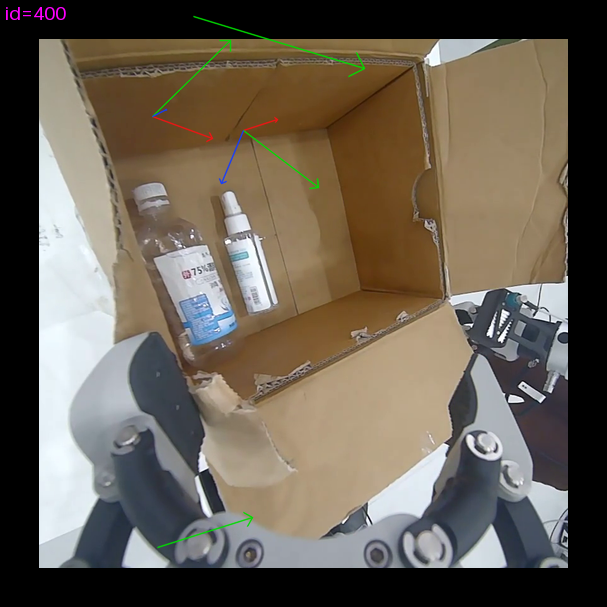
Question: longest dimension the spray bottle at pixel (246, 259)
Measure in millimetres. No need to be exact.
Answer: 136 millimeters

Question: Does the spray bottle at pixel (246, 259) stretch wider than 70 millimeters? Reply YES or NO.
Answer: NO

